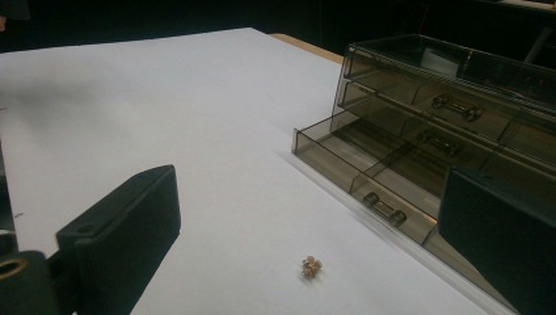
estimated depth of the tiny pale trinket near <312, 267> (inches): 7
viewer distance to point <199, 175> (inches): 10
camera range to point <207, 288> (inches): 7
